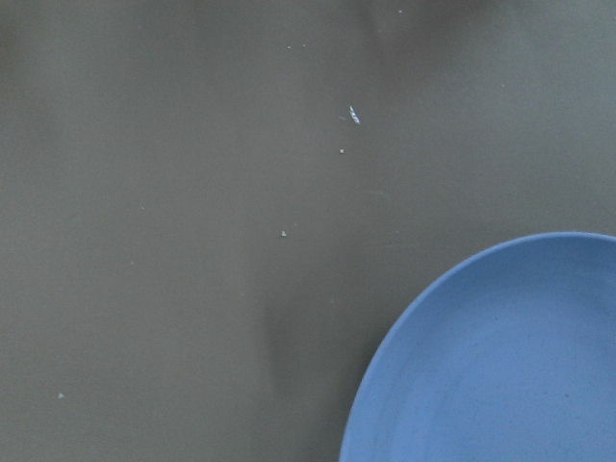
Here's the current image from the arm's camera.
- What depth would a depth sensor at the camera report for point (397, 303)? In inches, please. Spell it out.
- Eight inches
- farther from camera: point (580, 178) or point (87, 325)?
- Point (580, 178)
- Find the distance between point (538, 171) and the camera. In inches, please. Spell it out.
- Nine inches
- the depth at point (602, 332)? In inches, please. Spell it out.
- Eight inches
- Range to point (116, 32)? In inches, please. Spell it out.
- Nine inches
- How much distance separates the camera from point (327, 146)? In inches, please. Spell it out.
- Nine inches
